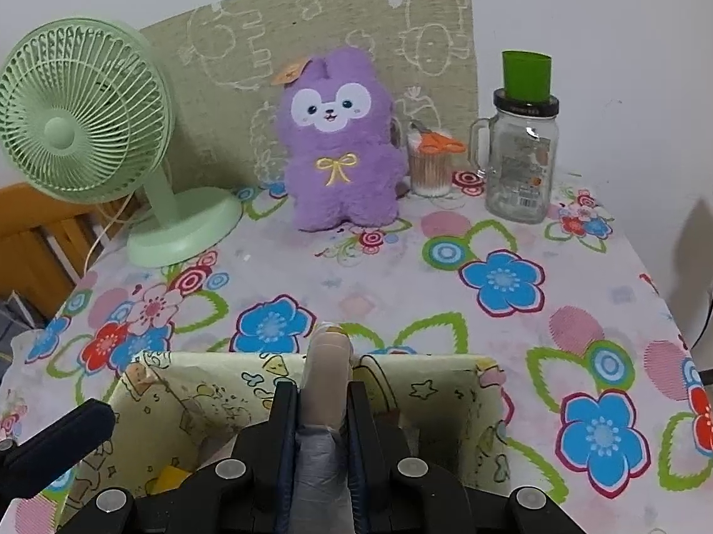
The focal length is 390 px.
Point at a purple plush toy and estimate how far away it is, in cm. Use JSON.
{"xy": [337, 145], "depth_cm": 38.7}
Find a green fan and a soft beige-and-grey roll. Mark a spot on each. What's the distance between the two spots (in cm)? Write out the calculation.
Green fan: at (84, 120), depth ≈ 28.1 cm
Soft beige-and-grey roll: at (329, 370), depth ≈ 11.2 cm
Gap across the image ≈ 28.8 cm
Depth gap = 28.1 - 11.2 = 16.9 cm
Total distance = √(gap across the image² + depth gap²) = √(28.8² + 16.9²) = 33.4 cm
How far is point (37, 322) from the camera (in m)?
0.813
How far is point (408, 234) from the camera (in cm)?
40.4
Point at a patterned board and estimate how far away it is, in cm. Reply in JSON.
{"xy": [228, 51], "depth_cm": 42.6}
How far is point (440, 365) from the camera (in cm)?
16.8
